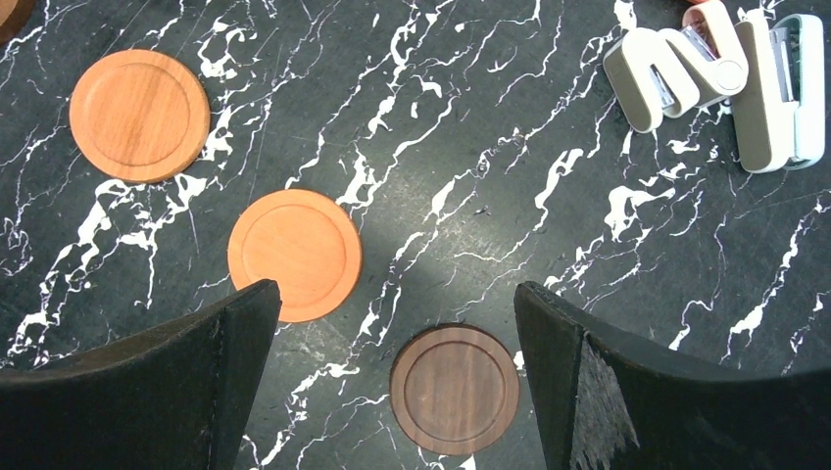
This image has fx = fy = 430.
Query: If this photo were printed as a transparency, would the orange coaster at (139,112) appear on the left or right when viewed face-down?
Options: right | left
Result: right
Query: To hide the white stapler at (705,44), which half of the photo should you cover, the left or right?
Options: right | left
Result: right
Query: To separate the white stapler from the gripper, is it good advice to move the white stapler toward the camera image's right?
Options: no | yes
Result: yes
